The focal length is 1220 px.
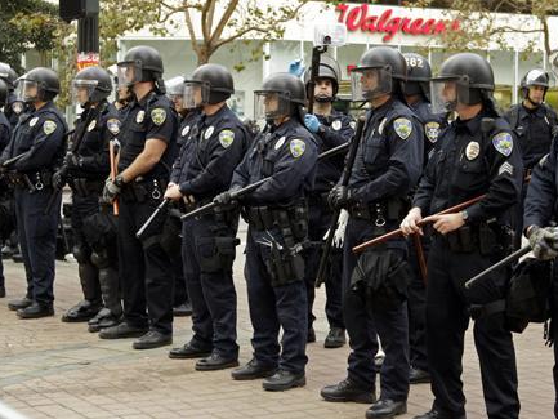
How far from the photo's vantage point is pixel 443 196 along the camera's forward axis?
21.5 feet

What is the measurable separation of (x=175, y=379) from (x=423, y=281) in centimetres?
180

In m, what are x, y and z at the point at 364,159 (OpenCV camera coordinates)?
(0.51, -0.30, 7.24)

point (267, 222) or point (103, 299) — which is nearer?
point (267, 222)

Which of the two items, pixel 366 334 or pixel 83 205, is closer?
pixel 366 334

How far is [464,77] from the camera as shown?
656 cm

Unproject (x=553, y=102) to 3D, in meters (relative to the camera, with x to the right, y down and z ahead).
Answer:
(6.94, -2.70, 30.75)

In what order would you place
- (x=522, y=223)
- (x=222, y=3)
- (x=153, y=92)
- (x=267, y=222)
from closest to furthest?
(x=522, y=223) < (x=267, y=222) < (x=153, y=92) < (x=222, y=3)

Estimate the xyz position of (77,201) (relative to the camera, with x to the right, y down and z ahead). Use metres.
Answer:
(-1.70, -0.07, 10.27)

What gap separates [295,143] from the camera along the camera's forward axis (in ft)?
25.7

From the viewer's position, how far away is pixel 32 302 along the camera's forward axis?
1104 centimetres

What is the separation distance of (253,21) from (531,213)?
16052 mm

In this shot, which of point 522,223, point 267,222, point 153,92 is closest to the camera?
point 522,223

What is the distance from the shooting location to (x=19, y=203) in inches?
430

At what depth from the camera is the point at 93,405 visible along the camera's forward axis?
7.37 meters

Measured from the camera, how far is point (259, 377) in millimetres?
8148

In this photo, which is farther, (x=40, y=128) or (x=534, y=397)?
(x=40, y=128)

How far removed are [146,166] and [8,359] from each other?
5.78 ft

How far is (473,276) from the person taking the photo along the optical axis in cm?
628

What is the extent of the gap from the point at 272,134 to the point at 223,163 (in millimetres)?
625

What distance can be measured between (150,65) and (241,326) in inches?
93.3

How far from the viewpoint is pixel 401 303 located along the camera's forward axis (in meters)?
7.05

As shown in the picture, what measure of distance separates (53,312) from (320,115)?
325 centimetres
